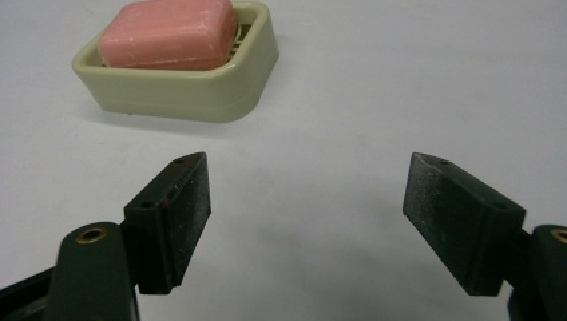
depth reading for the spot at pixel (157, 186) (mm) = 75
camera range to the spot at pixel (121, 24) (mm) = 176
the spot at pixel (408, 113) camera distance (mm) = 162
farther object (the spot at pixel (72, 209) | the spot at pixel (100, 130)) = spot at pixel (100, 130)
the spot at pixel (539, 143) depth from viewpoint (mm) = 139
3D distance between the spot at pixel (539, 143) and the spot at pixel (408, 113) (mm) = 61
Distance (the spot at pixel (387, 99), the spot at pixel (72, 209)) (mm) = 186
